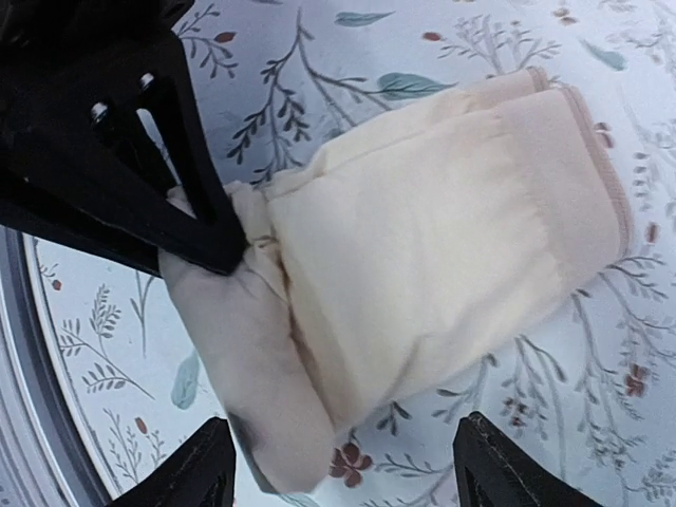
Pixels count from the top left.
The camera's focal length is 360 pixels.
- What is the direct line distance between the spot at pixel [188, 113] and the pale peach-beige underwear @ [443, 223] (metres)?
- I get 0.087 m.
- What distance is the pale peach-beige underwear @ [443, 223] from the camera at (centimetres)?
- Maybe 10.3 cm.
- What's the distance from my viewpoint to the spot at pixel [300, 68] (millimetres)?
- Roughly 143 mm.
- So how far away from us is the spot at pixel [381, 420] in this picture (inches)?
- The camera is 4.8 in from the spot at pixel [381, 420].
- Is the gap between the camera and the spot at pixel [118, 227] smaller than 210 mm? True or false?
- true
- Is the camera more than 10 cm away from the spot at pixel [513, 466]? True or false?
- false
